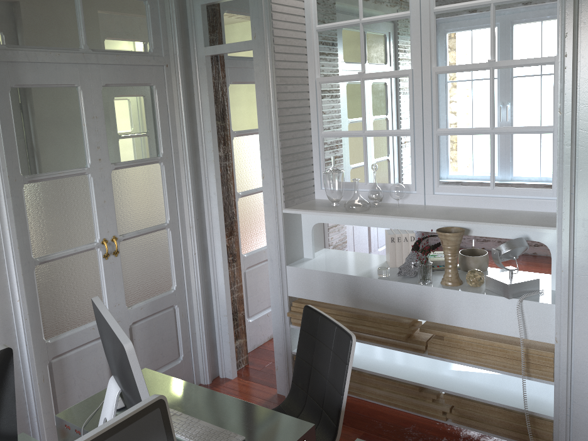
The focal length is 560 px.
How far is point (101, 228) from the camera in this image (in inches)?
121

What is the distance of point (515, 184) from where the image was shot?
2.83 metres

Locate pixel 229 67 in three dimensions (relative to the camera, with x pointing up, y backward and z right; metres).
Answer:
(1.05, -3.79, -0.45)

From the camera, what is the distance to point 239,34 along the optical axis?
3249 millimetres

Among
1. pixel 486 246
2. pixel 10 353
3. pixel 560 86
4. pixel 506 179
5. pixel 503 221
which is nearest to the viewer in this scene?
pixel 10 353

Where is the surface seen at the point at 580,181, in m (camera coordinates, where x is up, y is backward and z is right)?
(0.16, -2.32, 1.20)

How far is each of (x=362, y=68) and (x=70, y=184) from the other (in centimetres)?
173

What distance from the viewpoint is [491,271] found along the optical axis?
9.87ft

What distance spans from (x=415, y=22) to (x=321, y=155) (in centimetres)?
96

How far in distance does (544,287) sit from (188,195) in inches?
82.4

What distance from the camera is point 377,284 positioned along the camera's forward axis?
118 inches

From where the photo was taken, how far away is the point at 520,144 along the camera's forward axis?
2772mm

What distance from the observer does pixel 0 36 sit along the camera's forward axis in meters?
2.55

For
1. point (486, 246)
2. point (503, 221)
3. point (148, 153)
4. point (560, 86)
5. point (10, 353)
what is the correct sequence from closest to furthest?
point (10, 353)
point (560, 86)
point (503, 221)
point (148, 153)
point (486, 246)

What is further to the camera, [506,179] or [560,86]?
[506,179]

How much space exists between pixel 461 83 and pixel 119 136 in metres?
1.89

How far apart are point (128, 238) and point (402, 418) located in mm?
1882

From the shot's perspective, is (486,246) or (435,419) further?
(486,246)

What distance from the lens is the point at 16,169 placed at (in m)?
2.65

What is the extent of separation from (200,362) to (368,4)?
8.14 ft

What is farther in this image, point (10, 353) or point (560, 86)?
point (560, 86)

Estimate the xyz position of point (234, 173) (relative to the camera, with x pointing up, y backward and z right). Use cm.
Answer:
(33, -392, -42)

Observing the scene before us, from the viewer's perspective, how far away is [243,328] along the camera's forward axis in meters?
3.95
